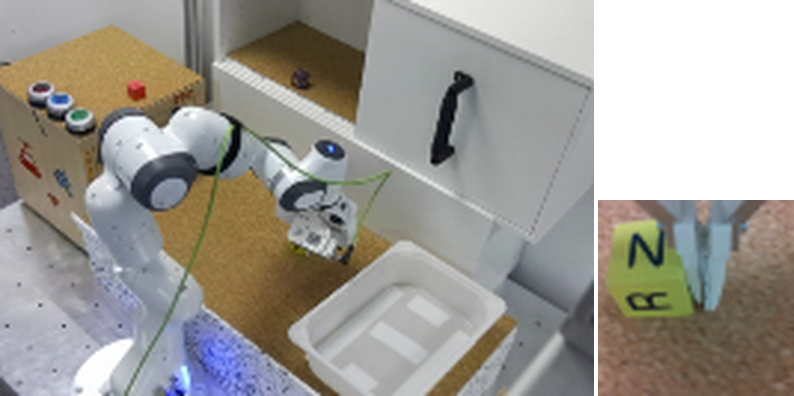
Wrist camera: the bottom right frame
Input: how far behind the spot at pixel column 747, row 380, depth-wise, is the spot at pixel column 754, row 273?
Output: approx. 2.8 cm
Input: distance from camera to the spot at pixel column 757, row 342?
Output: approx. 16.8 cm
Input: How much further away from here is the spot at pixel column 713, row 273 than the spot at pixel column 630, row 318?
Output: approx. 4.4 cm
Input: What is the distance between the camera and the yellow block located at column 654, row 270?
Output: approx. 21.6 cm
